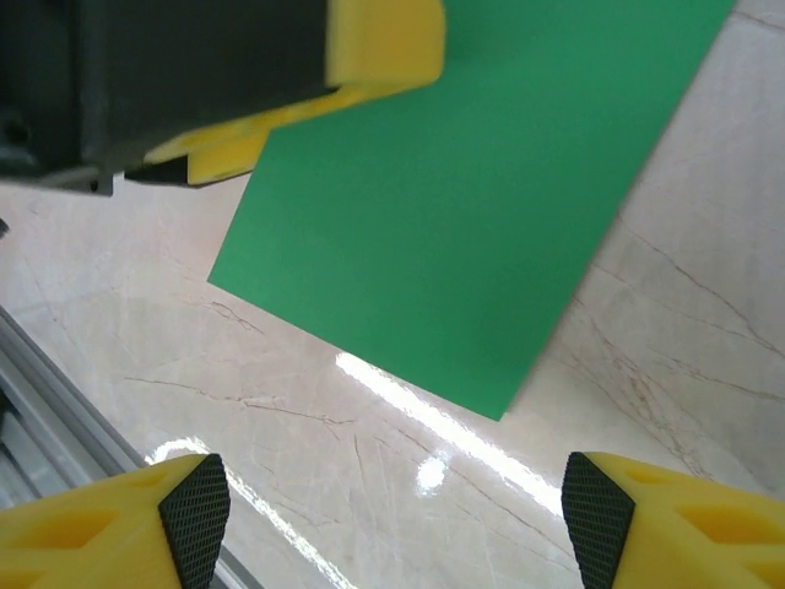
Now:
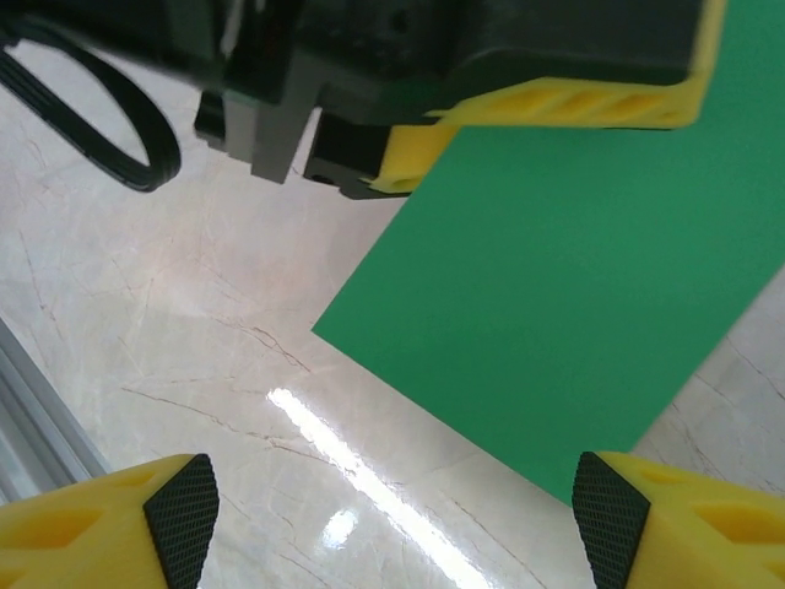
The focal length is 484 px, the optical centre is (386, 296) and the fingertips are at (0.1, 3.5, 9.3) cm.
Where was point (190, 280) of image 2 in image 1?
[156, 270]
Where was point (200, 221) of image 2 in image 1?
[153, 214]
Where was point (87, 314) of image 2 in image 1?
[88, 318]
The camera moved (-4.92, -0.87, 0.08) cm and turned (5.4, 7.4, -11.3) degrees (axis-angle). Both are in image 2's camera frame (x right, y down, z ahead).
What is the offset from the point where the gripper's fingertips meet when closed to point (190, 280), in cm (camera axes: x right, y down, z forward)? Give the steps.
In image 1: (156, 270)
Lens distortion: small
Without the rotation = (156, 270) rotated by (-5.4, -7.4, 11.3) degrees = (82, 261)
Parallax in x = 82 - 190 = -108 px
Pixels from centre = 82 - 386 = -304 px
Depth = (focal length · move right - pixels from centre · move ahead) / parallax = (484 · (-4.92) - (-304) · 0.08) / (-108) = (-2381.28 - (-24.32)) / (-108) = -2356.96 / (-108) = 21.8 cm
Right of the camera = (x - centre x) · depth / focal length = (190 - 386) · 21.8 / 484 = -8.8 cm
Down from the camera = (y - centre y) · depth / focal length = (280 - 296) · 21.8 / 484 = -0.7 cm
From the fingertips = (right, down, depth) - fingertips = (-8.8, -0.7, 21.8) - (0.1, 3.5, 9.3) = (-8.9, -4.2, 12.5) cm
Between the fingers? no
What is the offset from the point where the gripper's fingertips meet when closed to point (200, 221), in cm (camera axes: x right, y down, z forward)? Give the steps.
In image 1: (153, 214)
Lens distortion: small
Without the rotation = (153, 214) rotated by (-5.4, -7.4, 11.3) degrees = (93, 203)
Parallax in x = 93 - 200 = -107 px
Pixels from centre = 93 - 386 = -293 px
Depth = (focal length · move right - pixels from centre · move ahead) / parallax = (484 · (-4.92) - (-293) · 0.08) / (-107) = (-2381.28 - (-23.44)) / (-107) = -2357.84 / (-107) = 22.0 cm
Right of the camera = (x - centre x) · depth / focal length = (200 - 386) · 22.0 / 484 = -8.5 cm
Down from the camera = (y - centre y) · depth / focal length = (221 - 296) · 22.0 / 484 = -3.4 cm
From the fingertips = (right, down, depth) - fingertips = (-8.5, -3.4, 22.0) - (0.1, 3.5, 9.3) = (-8.6, -6.9, 12.7) cm
Between the fingers? no
